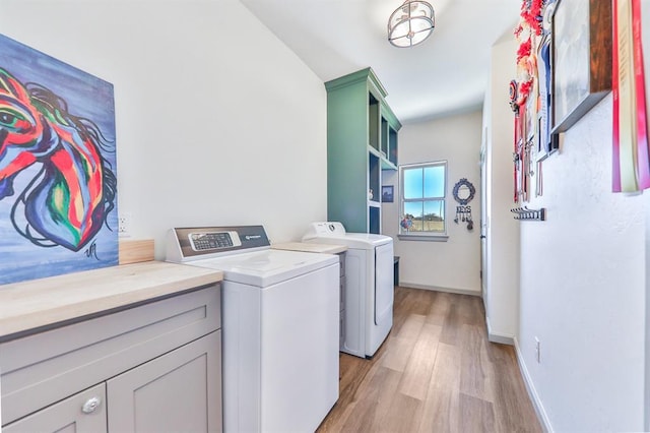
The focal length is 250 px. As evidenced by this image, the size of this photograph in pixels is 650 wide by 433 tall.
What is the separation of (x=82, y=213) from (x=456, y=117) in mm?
4240

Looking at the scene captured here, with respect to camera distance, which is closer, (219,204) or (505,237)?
(219,204)

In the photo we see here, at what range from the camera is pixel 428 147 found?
3877 millimetres

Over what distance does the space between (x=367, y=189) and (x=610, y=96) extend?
1991mm

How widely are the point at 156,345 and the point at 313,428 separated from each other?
945mm

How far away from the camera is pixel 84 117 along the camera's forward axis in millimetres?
1034

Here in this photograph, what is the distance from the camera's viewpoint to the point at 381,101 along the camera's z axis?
3000 mm

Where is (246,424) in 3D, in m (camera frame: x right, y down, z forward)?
(-0.32, 0.85, 1.01)

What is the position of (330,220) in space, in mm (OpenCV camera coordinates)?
(65, 41, 2857)

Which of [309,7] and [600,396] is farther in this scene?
[309,7]

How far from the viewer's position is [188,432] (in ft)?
3.04

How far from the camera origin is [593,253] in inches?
32.5

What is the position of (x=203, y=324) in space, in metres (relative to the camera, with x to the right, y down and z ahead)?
(-0.48, 0.43, 0.98)

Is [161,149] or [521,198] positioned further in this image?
[521,198]

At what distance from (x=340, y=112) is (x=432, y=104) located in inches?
55.4

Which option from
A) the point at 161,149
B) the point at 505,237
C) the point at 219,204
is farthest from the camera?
the point at 505,237

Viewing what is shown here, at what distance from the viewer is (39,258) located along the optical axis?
892 millimetres

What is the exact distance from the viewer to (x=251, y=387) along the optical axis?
39.1 inches

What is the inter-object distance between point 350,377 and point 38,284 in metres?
1.73

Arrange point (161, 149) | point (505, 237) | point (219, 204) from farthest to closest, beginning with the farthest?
point (505, 237) → point (219, 204) → point (161, 149)

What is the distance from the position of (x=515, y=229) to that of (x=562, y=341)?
1.25 metres

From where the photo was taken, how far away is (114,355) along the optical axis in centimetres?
73

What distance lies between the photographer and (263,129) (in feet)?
6.50
